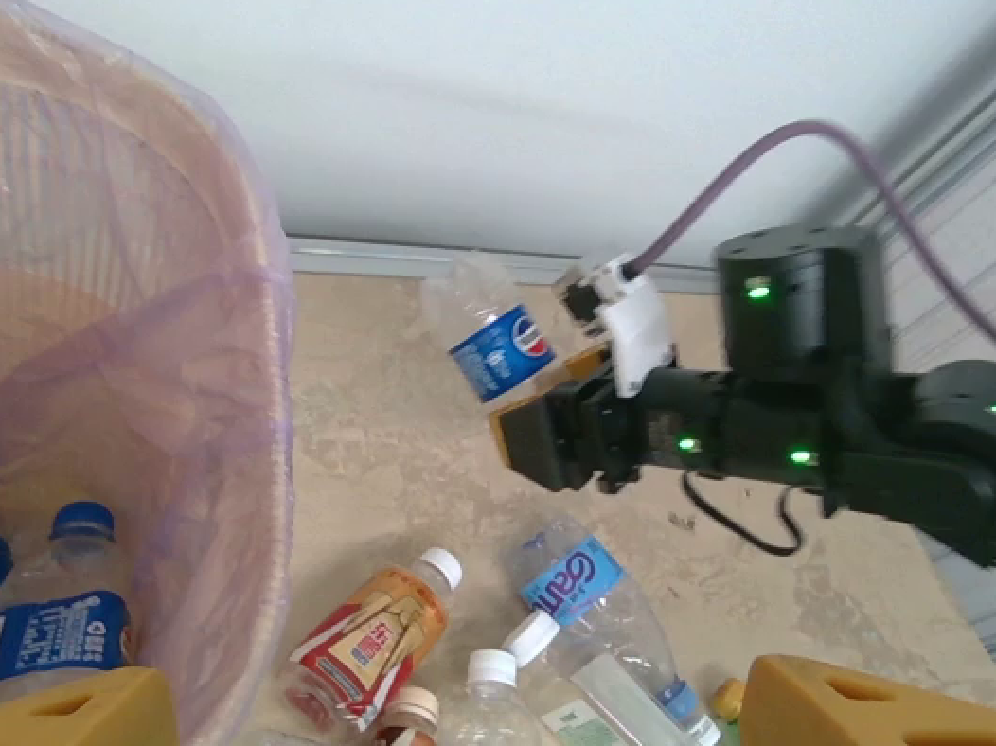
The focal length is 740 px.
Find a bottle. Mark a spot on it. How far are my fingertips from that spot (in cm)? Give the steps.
Where the fingertips would meet: at (451, 692), depth ≈ 9.4 cm
Bottle: at (362, 654), depth ≈ 41.3 cm
Forward = object depth - fingertip depth = 41.3 - 9.4 = 31.9 cm
Right of the fingertips ≈ -4.7 cm
Down from the fingertips ≈ 9.5 cm
Straight-line distance = √(forward² + right² + down²) = √(31.9² + (-4.7)² + 9.5²) = 33.6 cm
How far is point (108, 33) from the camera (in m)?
0.516
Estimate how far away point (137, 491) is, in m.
0.372
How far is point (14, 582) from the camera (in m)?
0.347
